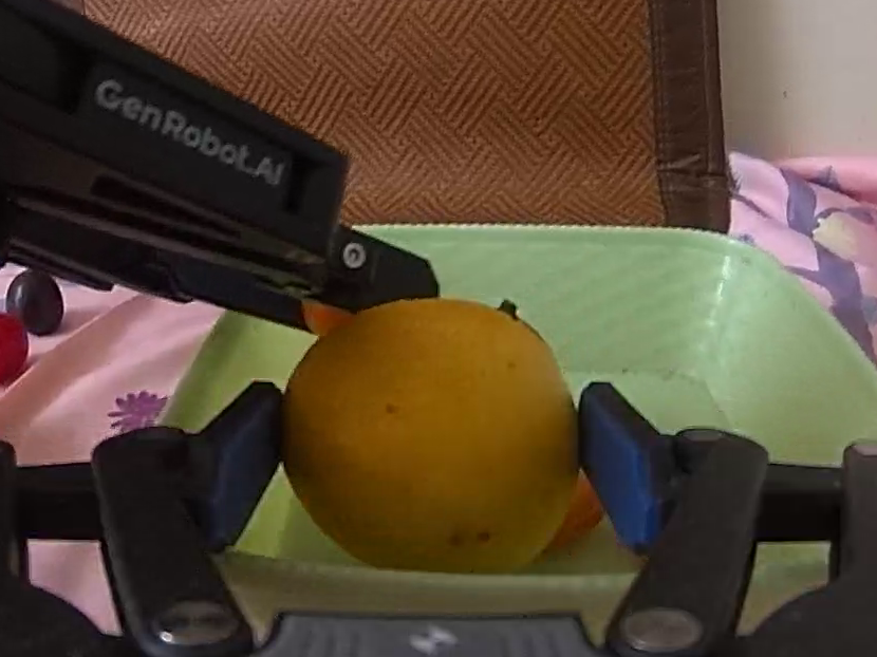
Operator: hey which is further back, the matte yellow lemon or the green basket
Robot: green basket
Operator: Jaw opening for the matte yellow lemon? Answer in cm. Number only.
Robot: 4.9
